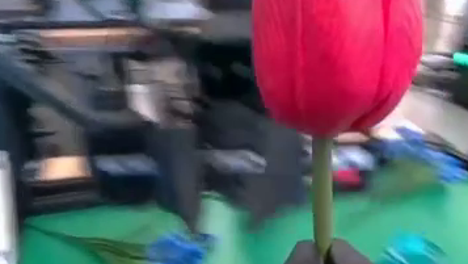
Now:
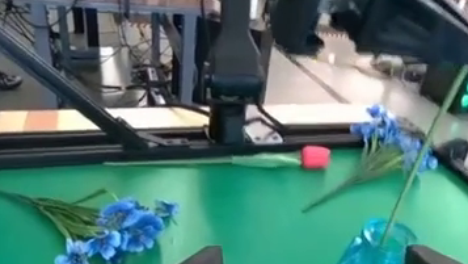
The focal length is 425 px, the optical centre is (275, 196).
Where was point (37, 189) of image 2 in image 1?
[87, 229]
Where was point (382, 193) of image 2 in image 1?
[412, 207]
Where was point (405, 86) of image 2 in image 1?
[436, 94]
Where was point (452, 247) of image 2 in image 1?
out of view
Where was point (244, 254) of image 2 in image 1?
out of view
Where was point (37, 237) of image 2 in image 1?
out of view
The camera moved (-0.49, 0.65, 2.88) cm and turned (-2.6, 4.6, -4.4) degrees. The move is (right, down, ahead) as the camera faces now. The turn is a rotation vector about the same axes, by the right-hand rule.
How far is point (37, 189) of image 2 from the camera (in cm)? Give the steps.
Match in image 1: (87, 229)
Lens distortion: small
Without the rotation = (87, 229) rotated by (2.6, -4.6, 4.4) degrees = (44, 194)
Parallax in x = 44 − 37 = 7 px, too small to triangulate
Depth ≈ 55.4 cm
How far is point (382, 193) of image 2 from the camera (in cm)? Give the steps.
Match in image 1: (412, 207)
Lens distortion: small
Without the rotation = (412, 207) rotated by (2.6, -4.6, 4.4) degrees = (375, 197)
Parallax in x = 375 − 382 = -7 px, too small to triangulate
Depth ≈ 65.4 cm
